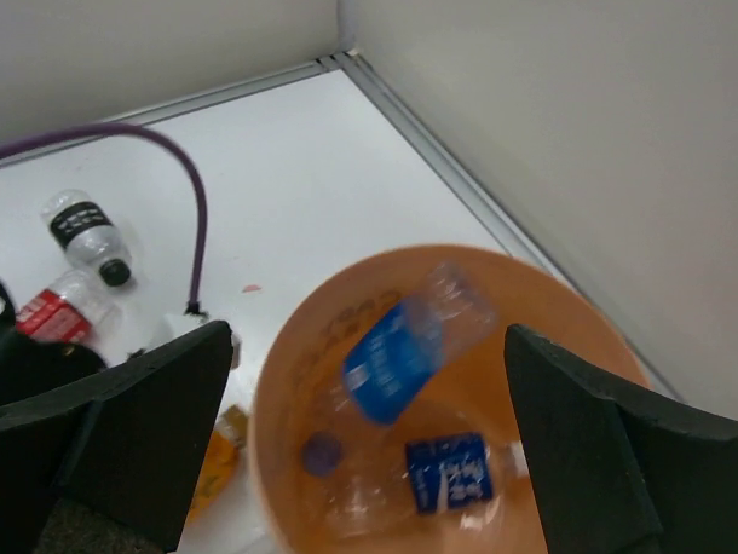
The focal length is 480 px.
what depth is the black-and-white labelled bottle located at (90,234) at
0.559 m.
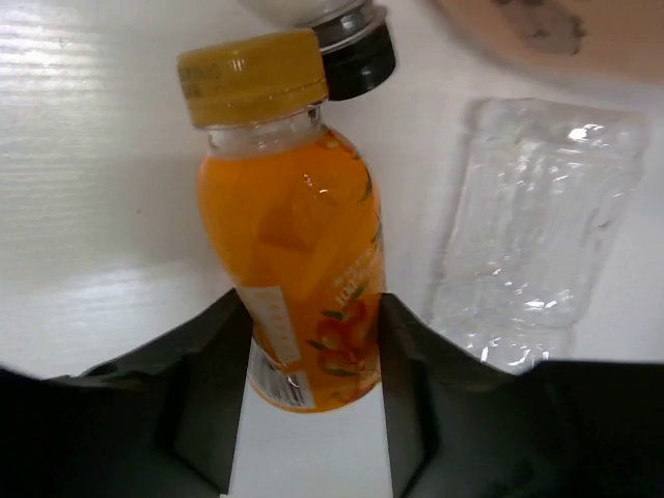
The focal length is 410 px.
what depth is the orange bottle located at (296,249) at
0.104 m.
